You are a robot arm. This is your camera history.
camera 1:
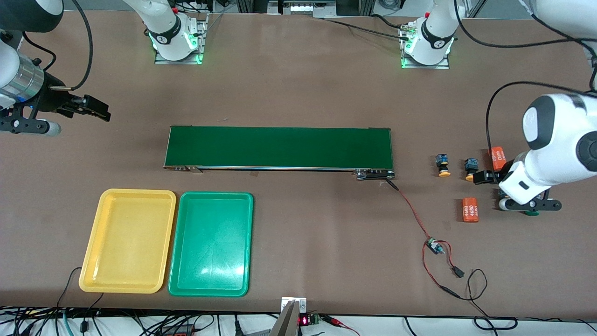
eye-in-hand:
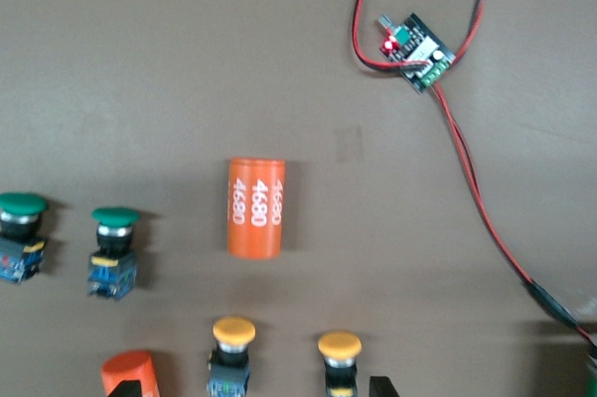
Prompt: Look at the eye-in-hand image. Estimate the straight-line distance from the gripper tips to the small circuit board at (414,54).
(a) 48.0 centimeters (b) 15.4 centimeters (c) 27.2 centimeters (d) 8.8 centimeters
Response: (c) 27.2 centimeters

